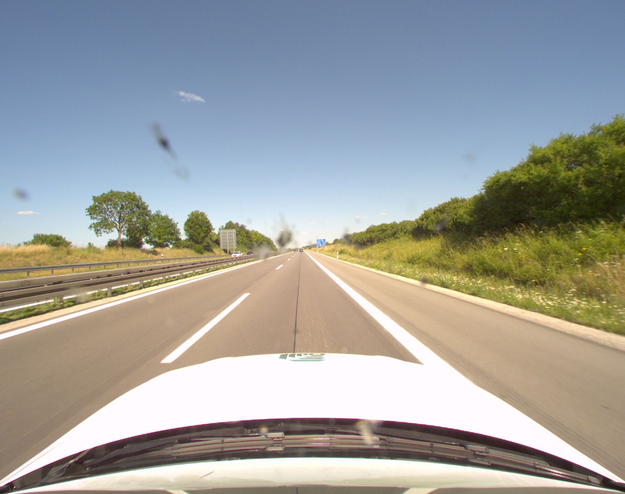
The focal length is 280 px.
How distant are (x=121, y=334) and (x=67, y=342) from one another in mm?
788

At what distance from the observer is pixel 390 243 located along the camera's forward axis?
32674mm

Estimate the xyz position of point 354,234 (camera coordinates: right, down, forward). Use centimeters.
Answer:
(865, -258, 6031)

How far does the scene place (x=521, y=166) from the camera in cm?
1442

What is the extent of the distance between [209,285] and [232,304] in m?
4.87

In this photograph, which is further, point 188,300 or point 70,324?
point 188,300

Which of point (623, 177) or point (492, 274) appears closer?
point (623, 177)

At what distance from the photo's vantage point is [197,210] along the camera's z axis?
6519 cm

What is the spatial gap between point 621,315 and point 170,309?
9.66m

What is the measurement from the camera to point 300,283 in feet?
40.6

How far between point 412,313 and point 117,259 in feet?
129

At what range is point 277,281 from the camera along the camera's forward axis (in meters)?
13.1

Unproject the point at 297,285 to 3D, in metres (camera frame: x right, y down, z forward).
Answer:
(-0.68, 1.58, 11.71)

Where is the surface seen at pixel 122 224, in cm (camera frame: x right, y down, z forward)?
(-2821, -321, 4021)

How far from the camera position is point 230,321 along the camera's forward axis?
5.90 m

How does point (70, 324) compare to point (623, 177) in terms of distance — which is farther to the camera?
point (623, 177)

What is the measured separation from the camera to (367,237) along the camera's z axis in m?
40.2

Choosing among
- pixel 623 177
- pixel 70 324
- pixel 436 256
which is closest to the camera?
pixel 70 324

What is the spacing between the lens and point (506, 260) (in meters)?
11.8

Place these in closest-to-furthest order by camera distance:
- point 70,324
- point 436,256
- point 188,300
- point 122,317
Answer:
point 70,324
point 122,317
point 188,300
point 436,256

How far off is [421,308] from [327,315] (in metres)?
2.45

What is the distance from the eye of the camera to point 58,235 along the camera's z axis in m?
31.4

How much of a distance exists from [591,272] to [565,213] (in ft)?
15.8
